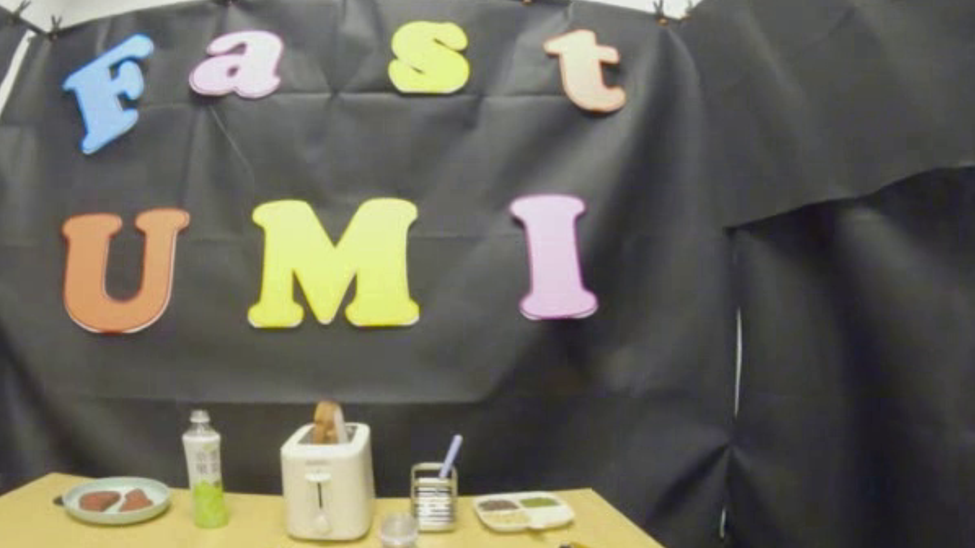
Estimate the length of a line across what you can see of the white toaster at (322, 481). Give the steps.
True size ≈ 12.8 cm
Opposite edges: (282, 484), (372, 478)
Size in the image = sqrt((372 - 282)^2 + (484 - 478)^2) = 90 px
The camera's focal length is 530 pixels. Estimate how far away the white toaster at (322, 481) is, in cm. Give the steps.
Depth = focal length * true size / size in the image = 530 * 12.8 / 90 = 75.4 cm
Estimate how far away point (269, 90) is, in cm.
102.2
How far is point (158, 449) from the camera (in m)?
0.949
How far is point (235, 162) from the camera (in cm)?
101.5
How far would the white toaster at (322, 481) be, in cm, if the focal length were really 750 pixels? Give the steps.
Depth = focal length * true size / size in the image = 750 * 12.8 / 90 = 106.7 cm
